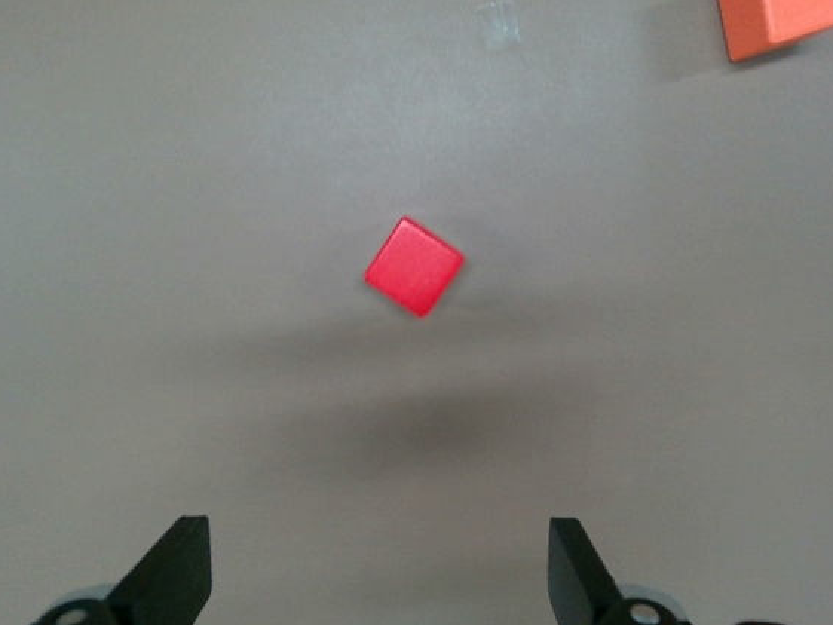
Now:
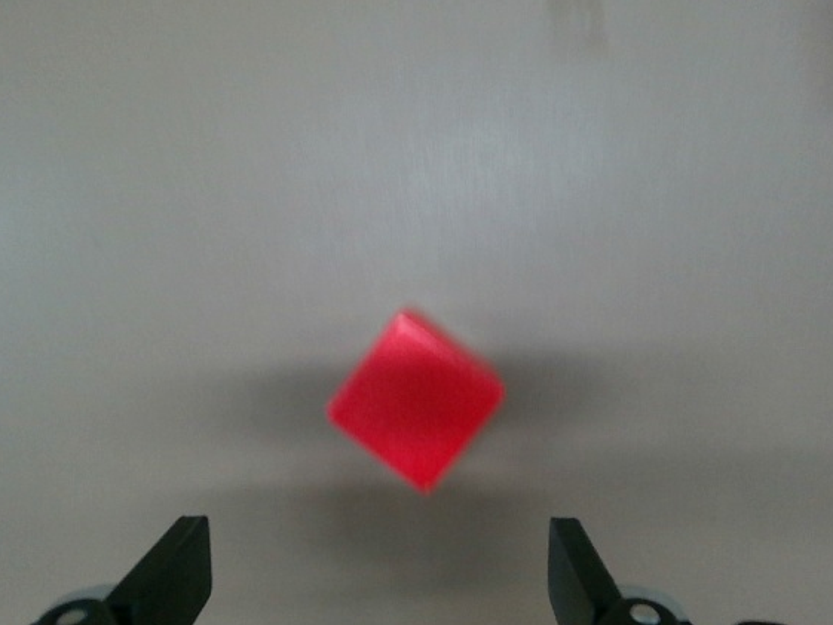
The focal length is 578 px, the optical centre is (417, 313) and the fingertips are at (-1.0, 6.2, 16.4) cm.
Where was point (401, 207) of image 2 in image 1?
[396, 153]
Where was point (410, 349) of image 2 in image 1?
[412, 238]
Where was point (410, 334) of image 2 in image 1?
[411, 230]
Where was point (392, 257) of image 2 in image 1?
[393, 186]
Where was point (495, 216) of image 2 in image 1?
[454, 156]
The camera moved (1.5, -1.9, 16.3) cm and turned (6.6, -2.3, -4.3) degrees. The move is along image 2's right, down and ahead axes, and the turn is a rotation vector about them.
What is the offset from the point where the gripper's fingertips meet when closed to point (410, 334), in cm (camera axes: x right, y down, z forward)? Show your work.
Match in image 1: (411, 230)
Lens distortion: small, but there's too little parallax to triangulate reliably
Depth ≈ 20.9 cm
Right of the camera = (x - centre x) × depth / focal length = (410 - 417) × 20.9 / 578 = -0.3 cm
Down from the camera = (y - centre y) × depth / focal length = (334 - 313) × 20.9 / 578 = 0.8 cm
From the fingertips = (right, down, depth) - fingertips = (-0.3, 0.8, 20.9) - (-1.0, 6.2, 16.4) = (0.7, -5.4, 4.5) cm
Would the fingertips close on that exact spot? no
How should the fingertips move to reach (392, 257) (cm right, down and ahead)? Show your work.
Match in image 1: (393, 186)
Lens distortion: small
Without the rotation = (393, 186) rotated by (-6.6, 2.3, 4.3) degrees = (423, 254)
Parallax in x = 423 - 392 = 31 px
Pixels from centre = 423 - 417 = 6 px
Depth = (focal length × move right - pixels from centre × move ahead) / parallax = (578 × 1.5 - 6 × 16.3) / 31 = (867 - 97.8) / 31 = 769.2 / 31 = 24.8 cm
Right of the camera = (x - centre x) × depth / focal length = (392 - 417) × 24.8 / 578 = -1.1 cm
Down from the camera = (y - centre y) × depth / focal length = (257 - 313) × 24.8 / 578 = -2.4 cm
From the fingertips = (right, down, depth) - fingertips = (-1.1, -2.4, 24.8) - (-1.0, 6.2, 16.4) = (-0.1, -8.6, 8.4) cm
Would the fingertips close on that exact spot? no
